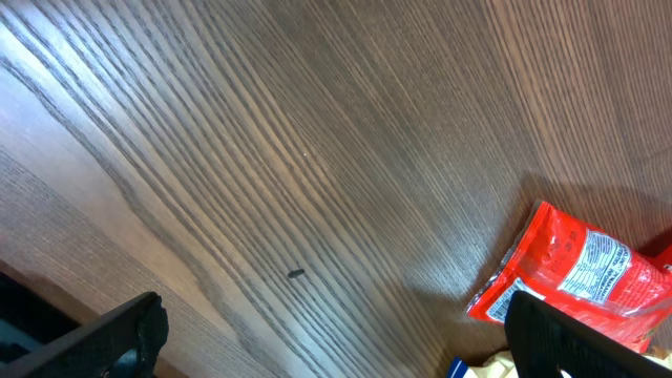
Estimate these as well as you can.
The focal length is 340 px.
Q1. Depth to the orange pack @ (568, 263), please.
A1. approx. 0.238 m

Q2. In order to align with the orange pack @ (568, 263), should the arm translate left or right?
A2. right

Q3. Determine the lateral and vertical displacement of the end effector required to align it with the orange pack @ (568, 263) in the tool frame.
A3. 0.164 m right; 0.079 m down

